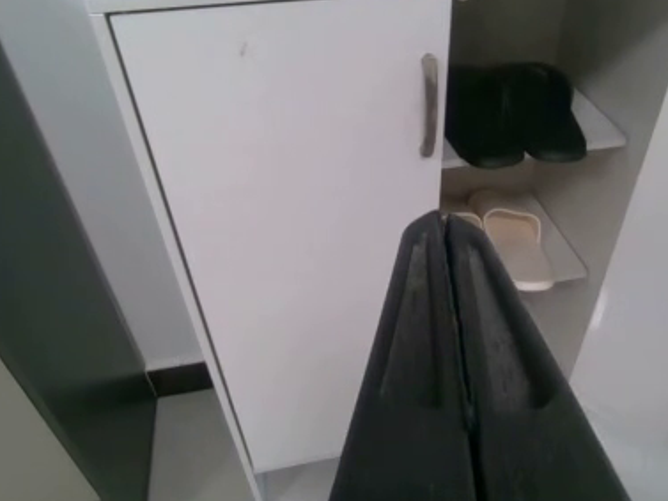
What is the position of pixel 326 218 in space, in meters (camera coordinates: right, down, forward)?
(-0.006, -0.029, 0.535)

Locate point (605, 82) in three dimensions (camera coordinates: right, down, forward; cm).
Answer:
(29.8, -18.6, 61.9)

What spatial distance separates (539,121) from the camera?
606 millimetres

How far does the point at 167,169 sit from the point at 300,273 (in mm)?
161

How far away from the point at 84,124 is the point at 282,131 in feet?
1.202

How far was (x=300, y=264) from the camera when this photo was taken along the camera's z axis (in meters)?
0.566

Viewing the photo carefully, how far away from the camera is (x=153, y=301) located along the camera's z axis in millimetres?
923

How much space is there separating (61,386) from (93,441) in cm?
11.0

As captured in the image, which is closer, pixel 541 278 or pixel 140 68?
pixel 140 68

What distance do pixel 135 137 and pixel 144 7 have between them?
9.6 centimetres

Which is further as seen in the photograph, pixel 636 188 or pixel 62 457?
pixel 62 457

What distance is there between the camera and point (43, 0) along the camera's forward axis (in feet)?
2.110

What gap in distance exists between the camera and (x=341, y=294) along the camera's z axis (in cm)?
60.2

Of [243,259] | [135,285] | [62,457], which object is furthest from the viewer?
[135,285]

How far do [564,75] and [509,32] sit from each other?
0.112 meters

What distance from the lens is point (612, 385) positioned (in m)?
0.752

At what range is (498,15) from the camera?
70.5 cm

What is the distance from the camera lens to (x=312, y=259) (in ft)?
1.853

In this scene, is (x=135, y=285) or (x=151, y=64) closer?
(x=151, y=64)

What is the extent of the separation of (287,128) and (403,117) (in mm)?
94

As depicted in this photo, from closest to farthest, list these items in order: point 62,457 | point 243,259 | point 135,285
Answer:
point 243,259
point 62,457
point 135,285

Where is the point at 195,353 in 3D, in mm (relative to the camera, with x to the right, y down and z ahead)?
(-231, 174, 1011)

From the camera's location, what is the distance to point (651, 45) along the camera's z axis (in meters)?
0.523
